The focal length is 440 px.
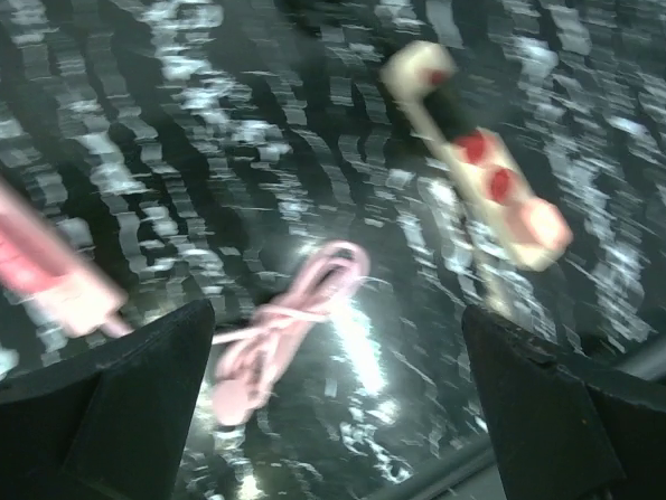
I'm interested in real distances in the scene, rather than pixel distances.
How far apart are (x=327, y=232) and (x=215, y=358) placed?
0.160 metres

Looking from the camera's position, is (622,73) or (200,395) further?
(622,73)

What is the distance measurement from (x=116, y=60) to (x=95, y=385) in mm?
393

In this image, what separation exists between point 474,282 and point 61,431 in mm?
436

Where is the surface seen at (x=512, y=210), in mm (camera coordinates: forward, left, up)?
(419, -174, 38)

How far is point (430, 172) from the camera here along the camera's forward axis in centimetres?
44.8

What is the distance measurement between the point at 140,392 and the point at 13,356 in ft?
1.216

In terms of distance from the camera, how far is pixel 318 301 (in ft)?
1.300

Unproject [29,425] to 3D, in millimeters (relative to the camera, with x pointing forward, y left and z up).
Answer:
(64, 44, -26)

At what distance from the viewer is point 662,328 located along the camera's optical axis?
0.512 m

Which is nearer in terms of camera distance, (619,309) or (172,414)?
(172,414)

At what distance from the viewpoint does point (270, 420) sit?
42.3cm

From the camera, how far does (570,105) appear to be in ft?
1.569

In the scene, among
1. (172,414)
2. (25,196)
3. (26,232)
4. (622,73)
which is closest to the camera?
(172,414)

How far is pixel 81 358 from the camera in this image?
9.1 cm

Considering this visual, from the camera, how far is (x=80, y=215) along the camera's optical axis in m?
0.387

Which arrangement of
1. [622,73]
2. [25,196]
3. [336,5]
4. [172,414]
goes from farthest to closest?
[622,73], [336,5], [25,196], [172,414]

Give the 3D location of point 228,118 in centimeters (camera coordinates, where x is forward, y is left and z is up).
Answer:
(40.9, 9.6, 12.3)

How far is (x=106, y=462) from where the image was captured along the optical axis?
84mm

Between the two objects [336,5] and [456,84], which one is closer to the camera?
[456,84]

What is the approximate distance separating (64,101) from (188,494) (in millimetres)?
375

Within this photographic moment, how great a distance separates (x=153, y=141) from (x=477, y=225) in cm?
32.9

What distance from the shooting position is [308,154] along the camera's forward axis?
424 millimetres
